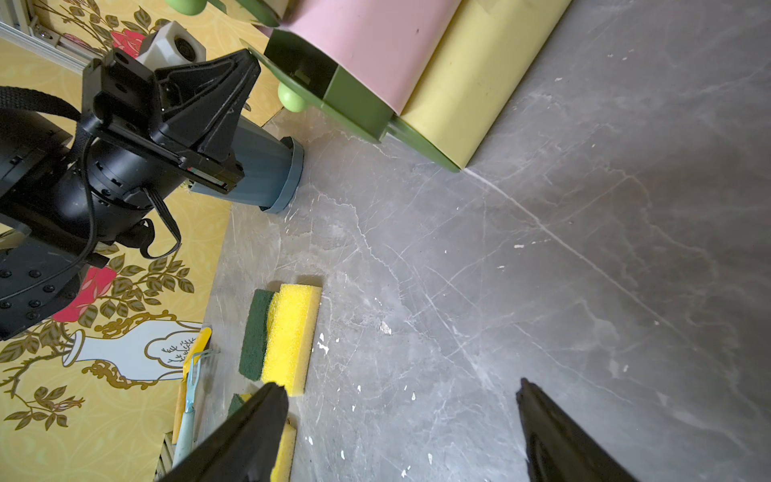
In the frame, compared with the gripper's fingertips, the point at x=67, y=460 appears lower.
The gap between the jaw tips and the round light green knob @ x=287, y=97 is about 0.21 meters.
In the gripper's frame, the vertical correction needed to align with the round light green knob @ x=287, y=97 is 0.09 meters up.
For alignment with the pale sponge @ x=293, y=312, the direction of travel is left.
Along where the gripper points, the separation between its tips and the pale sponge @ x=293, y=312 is 0.20 meters.
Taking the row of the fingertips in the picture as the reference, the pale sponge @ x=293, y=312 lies above it.
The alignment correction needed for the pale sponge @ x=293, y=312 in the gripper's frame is 0.12 meters left and 0.13 meters down.
